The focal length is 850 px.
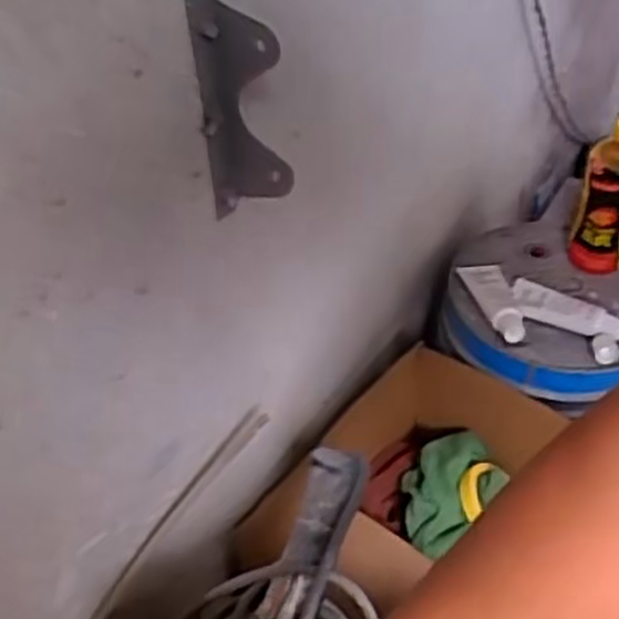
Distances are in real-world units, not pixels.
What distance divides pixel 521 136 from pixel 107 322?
98.6cm

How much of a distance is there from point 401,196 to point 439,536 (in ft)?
1.251

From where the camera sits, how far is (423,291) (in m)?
1.100

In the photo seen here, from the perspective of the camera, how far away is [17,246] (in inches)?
18.07

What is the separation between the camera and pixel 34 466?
53.7 centimetres

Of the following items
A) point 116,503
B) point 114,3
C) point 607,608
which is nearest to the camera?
point 607,608

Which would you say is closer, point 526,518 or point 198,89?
point 526,518

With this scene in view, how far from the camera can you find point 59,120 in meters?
0.457

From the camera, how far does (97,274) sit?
1.707 feet

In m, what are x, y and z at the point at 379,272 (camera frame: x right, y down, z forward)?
(0.083, -0.044, 1.019)

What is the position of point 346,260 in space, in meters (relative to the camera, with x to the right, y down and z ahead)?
(0.042, -0.056, 0.984)

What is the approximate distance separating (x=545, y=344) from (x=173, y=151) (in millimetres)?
562

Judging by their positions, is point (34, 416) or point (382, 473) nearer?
point (34, 416)

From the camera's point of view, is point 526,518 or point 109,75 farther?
point 109,75

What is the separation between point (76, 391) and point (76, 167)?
0.488 ft

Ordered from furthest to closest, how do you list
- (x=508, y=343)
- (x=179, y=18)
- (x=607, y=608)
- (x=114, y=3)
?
(x=508, y=343), (x=179, y=18), (x=114, y=3), (x=607, y=608)

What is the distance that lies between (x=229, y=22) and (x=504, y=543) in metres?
0.346

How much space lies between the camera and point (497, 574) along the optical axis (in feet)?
1.174

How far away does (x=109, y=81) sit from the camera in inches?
18.76

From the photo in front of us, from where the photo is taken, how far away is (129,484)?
64.1 cm

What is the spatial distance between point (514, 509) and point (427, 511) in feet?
1.967

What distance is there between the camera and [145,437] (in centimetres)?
63.7

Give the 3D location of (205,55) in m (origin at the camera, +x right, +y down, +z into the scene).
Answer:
(-0.065, -0.159, 0.535)
